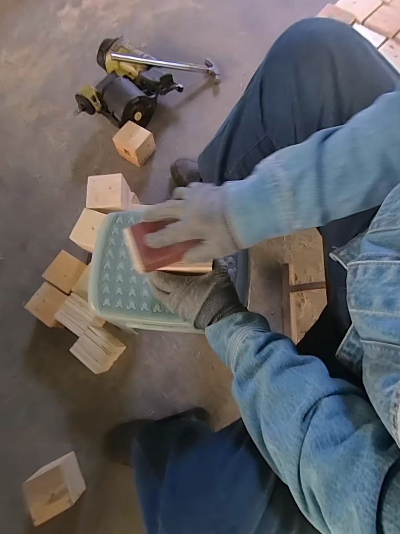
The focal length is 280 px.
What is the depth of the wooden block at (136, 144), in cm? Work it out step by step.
Edges: (117, 131), (151, 156)
Actual size parallel to the image plane ≈ 13.7 cm
Size in pixels = √((151 − 117)² + (156 − 131)²) = 42 px
Distance = focal length × actual size / size in pixels = 280 × 13.7 / 42 = 91.3 cm
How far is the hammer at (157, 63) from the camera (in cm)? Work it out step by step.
Edges: (112, 52), (218, 70)
Actual size parallel to the image plane ≈ 37.2 cm
Size in pixels = √((218 − 112)² + (70 − 52)²) = 108 px
Distance = focal length × actual size / size in pixels = 280 × 37.2 / 108 = 96.4 cm
